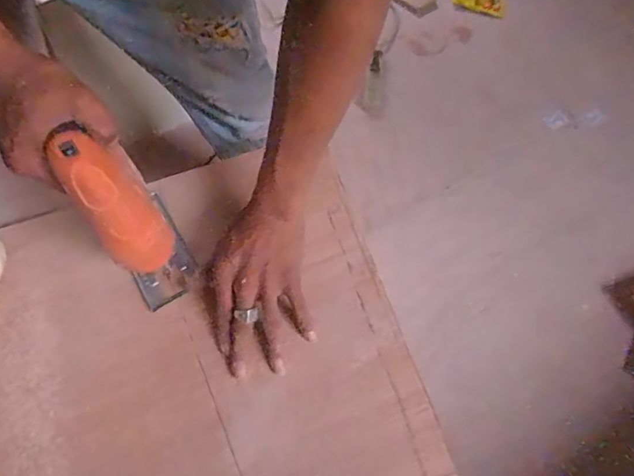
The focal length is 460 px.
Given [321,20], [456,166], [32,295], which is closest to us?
[321,20]

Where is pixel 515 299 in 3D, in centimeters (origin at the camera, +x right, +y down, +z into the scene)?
(45.2, 13.8, 105.0)

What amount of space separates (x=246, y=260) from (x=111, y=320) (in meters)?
0.166

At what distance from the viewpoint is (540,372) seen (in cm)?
97.8

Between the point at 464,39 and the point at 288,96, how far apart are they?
1213 millimetres

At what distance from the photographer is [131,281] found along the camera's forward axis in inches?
19.31

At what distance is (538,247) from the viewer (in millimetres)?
1053

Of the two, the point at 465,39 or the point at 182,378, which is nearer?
the point at 182,378

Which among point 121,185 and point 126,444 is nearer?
point 121,185

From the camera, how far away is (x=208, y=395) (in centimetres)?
43.5

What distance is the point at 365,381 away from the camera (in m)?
0.435

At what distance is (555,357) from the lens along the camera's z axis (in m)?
0.963

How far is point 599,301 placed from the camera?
93.0cm

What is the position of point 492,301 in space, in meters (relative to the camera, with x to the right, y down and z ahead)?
(0.409, 0.148, 1.076)

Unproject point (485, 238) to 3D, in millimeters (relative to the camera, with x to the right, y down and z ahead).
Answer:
(418, 1, 1139)

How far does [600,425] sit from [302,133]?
0.877m

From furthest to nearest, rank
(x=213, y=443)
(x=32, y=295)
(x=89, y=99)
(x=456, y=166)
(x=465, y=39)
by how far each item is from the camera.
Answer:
(x=465, y=39)
(x=456, y=166)
(x=32, y=295)
(x=213, y=443)
(x=89, y=99)

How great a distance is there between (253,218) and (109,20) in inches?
9.63

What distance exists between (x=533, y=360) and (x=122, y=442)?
2.824 ft

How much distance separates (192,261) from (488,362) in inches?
31.35

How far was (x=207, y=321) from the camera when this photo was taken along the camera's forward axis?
0.466m

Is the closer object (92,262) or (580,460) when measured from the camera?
(92,262)

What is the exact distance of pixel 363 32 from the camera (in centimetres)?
29.7
